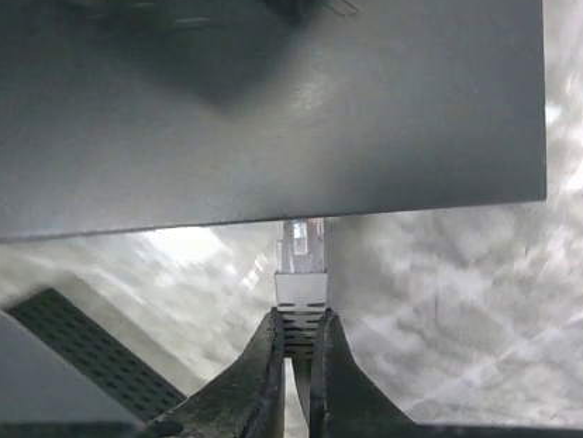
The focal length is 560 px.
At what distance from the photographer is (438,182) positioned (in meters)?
0.118

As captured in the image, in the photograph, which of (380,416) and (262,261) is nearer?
(380,416)

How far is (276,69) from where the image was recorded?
4.59 inches

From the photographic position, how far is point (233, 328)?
0.168 meters

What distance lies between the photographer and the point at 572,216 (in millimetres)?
154

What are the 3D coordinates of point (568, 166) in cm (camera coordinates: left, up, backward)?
(-7.8, 1.5, -15.2)

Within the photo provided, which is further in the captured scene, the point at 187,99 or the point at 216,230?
the point at 216,230

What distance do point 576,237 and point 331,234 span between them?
7.1 cm

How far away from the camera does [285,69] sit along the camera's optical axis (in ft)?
0.382

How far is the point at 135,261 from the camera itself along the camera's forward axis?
167 mm

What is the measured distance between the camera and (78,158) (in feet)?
0.400

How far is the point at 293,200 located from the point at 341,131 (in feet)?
0.058

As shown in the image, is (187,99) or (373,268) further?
(373,268)

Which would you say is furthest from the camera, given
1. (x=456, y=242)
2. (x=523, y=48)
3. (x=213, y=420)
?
(x=456, y=242)

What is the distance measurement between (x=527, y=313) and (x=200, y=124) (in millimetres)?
108

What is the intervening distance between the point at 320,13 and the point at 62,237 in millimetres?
74

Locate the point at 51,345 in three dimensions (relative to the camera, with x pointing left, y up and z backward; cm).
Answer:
(6.3, -3.4, -14.7)

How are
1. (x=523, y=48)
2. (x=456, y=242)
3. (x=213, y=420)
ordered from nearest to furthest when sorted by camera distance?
(x=213, y=420)
(x=523, y=48)
(x=456, y=242)

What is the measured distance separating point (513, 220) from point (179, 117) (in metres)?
0.097

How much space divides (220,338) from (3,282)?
0.225 ft

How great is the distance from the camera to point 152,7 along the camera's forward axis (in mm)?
117

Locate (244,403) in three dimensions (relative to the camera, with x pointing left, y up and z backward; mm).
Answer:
(7, -29, -85)

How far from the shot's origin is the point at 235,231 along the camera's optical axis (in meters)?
0.163
